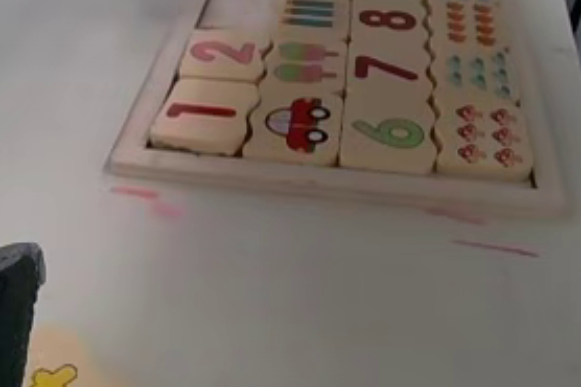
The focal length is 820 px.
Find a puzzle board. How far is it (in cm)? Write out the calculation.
Position in the image: (358, 67)
Endpoints: (162, 48), (533, 75)
Size in pixels = sqrt((533 - 162)^2 + (75 - 48)^2) = 372 px
Actual size ≈ 12.7 cm
Depth = focal length * actual size / size in pixels = 820 * 12.7 / 372 = 28.0 cm
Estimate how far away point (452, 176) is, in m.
0.235
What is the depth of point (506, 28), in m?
0.301
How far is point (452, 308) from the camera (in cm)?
19.9
